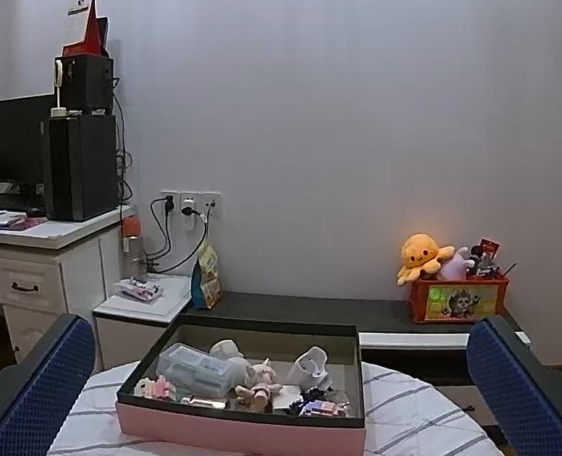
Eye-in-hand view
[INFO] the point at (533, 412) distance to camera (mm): 82
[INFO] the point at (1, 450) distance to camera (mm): 69
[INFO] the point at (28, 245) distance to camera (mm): 1214
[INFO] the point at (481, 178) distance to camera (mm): 1489
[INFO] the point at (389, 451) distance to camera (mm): 436
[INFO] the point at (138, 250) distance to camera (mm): 1617
